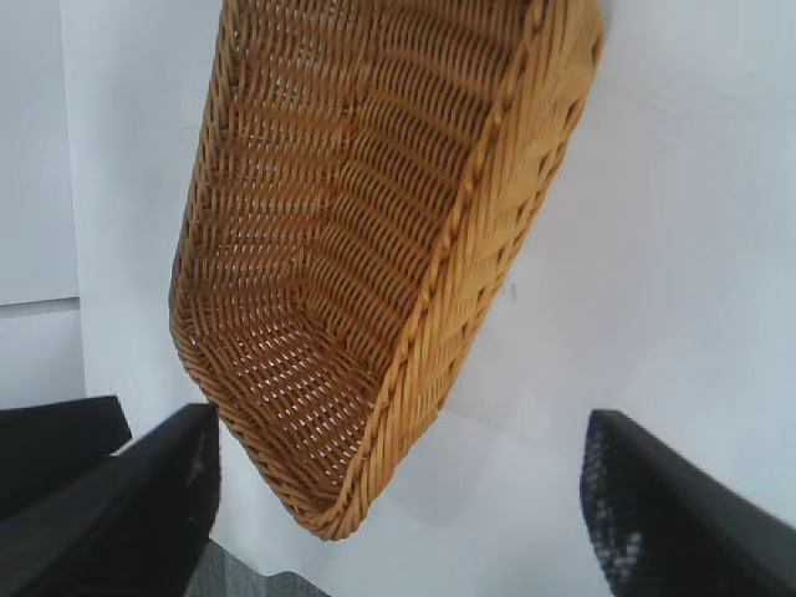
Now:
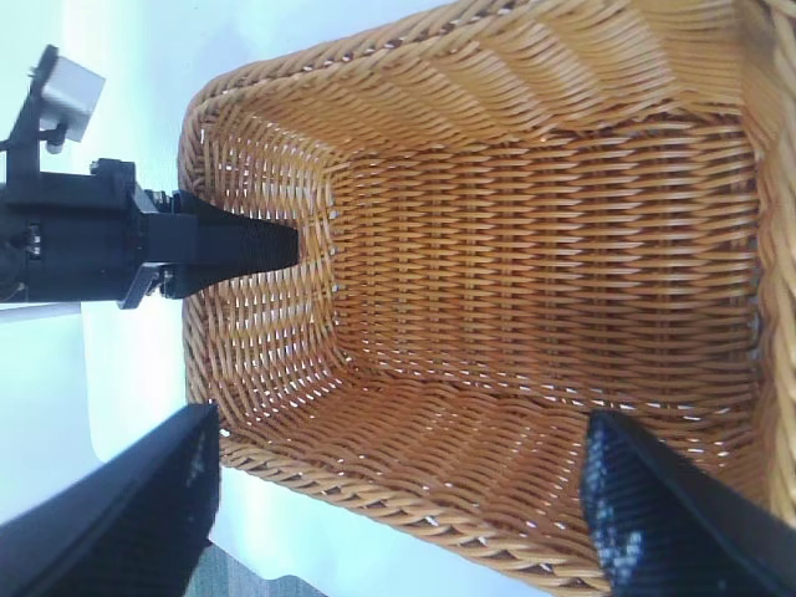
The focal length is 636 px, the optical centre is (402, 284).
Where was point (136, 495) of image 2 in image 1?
on the gripper
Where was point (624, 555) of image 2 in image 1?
on the gripper
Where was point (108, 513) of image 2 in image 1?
on the gripper
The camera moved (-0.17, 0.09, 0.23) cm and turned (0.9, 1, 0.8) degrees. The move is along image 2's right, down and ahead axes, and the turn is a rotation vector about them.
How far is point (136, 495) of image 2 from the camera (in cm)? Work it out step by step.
In image 1: it moves with the camera, so can't triangulate
Depth by eye ≈ 8.5 cm
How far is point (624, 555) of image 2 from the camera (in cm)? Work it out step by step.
In image 1: it moves with the camera, so can't triangulate
Depth by eye ≈ 10.3 cm
